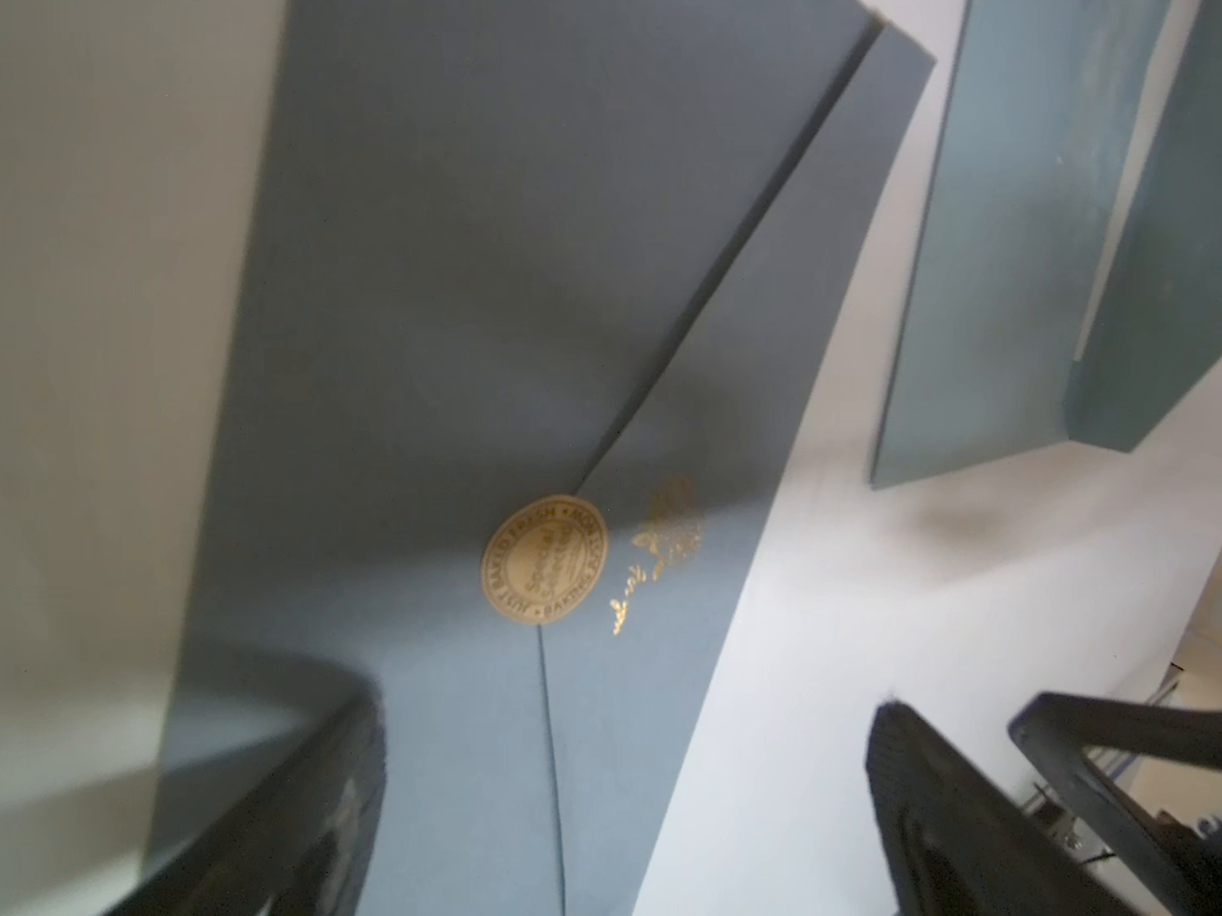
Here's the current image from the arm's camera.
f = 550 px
Depth estimate for the round gold seal, please. Measure in inches. Just the number.
=> 4.1
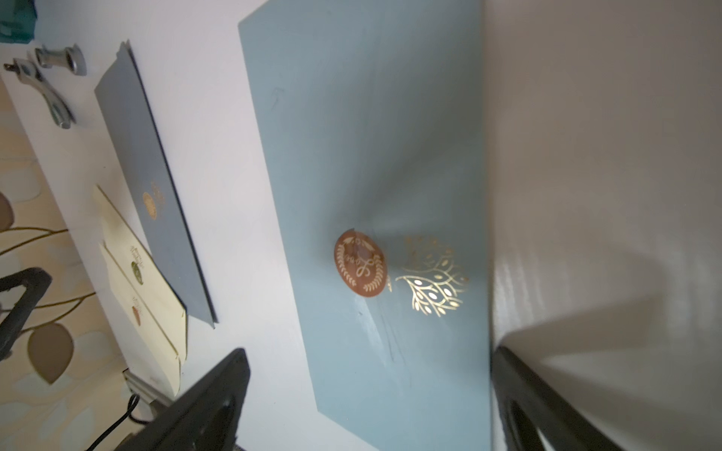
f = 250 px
Depth estimate for the flat pale-blue paper envelope, please. Measure in inches. Just the number.
=> 3.9
